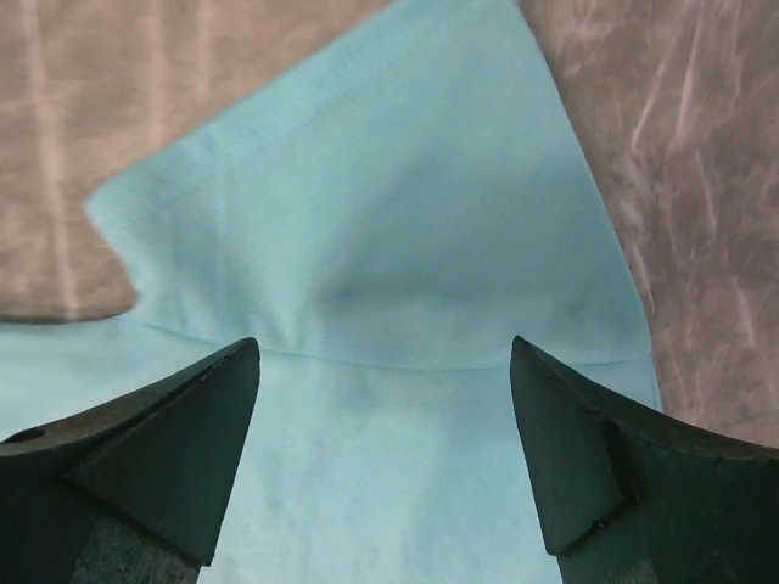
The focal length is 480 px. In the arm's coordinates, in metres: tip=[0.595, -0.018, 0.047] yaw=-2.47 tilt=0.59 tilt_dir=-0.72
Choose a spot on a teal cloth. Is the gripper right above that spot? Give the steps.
Teal cloth: pixel (391, 213)
Going straight down, the gripper lands at: (393, 323)
Gap right in the picture ≈ 0.000 m
Gap up in the picture ≈ 0.040 m
Picture right, in the arm's axes = (cos(yaw), sin(yaw)) = (cos(-2.47), sin(-2.47)) = (-0.783, -0.622)
Picture up, in the arm's axes = (-sin(yaw), cos(yaw)) = (0.622, -0.783)
Move = gap right × picture right + gap up × picture up = 0.000 × (-0.783, -0.622) + 0.040 × (0.622, -0.783) = (0.025, -0.031) m
Target = tip + move = (0.595, -0.018) + (0.025, -0.031) = (0.620, -0.049) m
Length of the move = √(0.025² + (-0.031)²) = 0.040 m
Lined up (within 0.02 m)? 0.040 ≥ 0.02, so no
